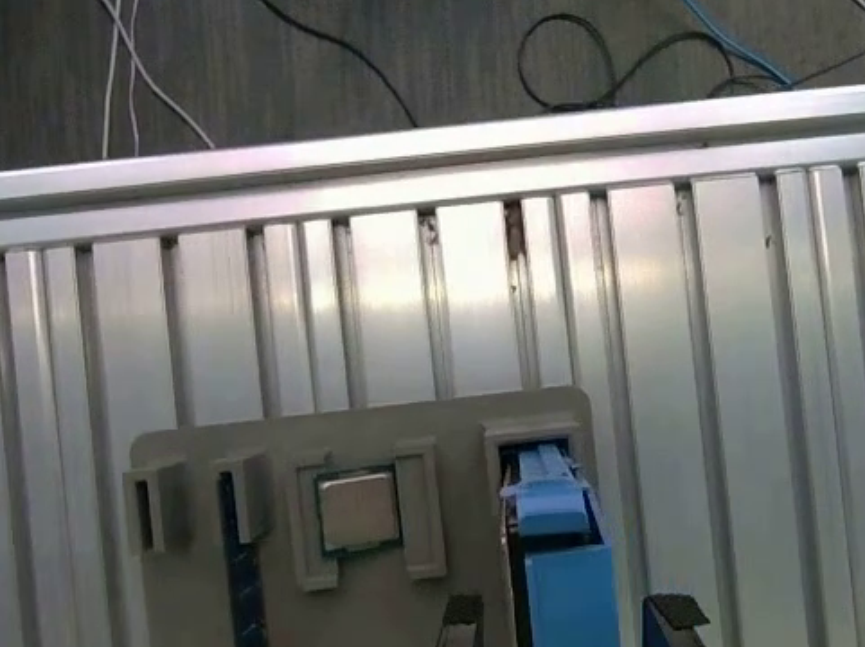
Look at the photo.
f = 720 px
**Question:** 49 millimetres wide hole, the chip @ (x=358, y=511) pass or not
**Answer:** yes

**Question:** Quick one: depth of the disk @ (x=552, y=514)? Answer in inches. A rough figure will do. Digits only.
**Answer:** 7

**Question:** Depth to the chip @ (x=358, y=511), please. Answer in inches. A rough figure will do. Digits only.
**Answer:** 12

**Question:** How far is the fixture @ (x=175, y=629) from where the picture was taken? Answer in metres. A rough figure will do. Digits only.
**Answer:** 0.32

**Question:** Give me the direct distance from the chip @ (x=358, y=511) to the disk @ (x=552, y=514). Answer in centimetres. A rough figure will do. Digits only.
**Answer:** 17

